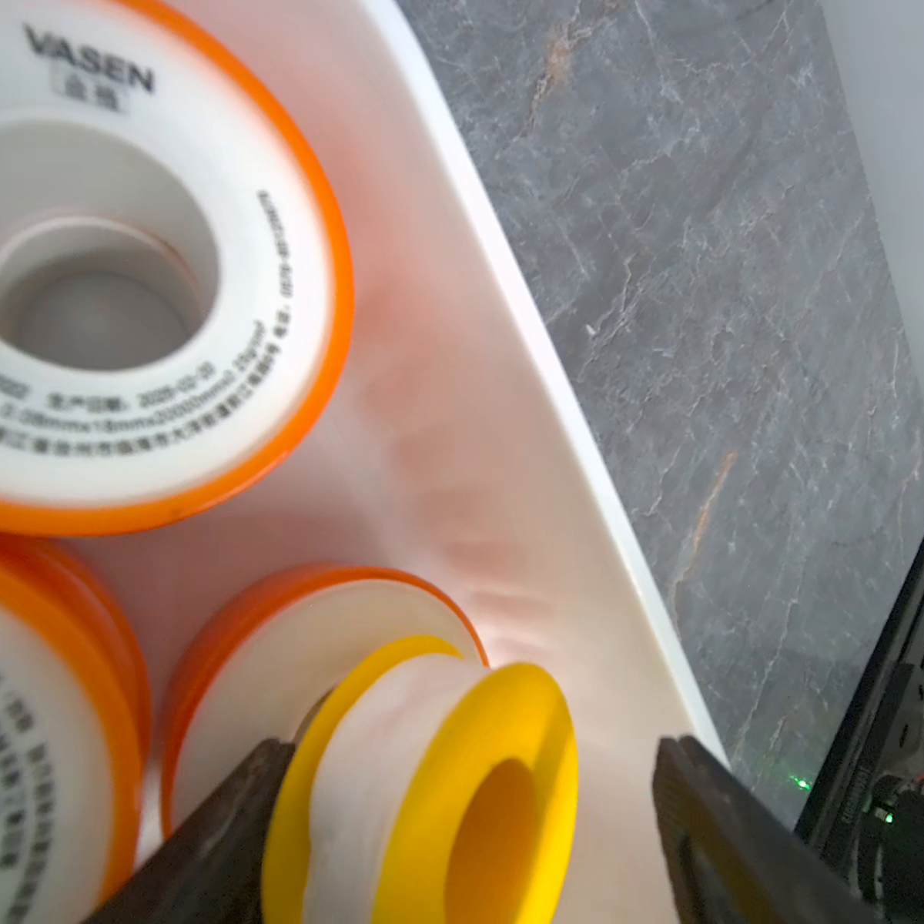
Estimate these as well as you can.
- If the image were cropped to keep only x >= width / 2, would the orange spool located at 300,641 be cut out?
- yes
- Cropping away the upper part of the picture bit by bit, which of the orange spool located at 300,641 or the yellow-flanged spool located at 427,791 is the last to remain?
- the yellow-flanged spool
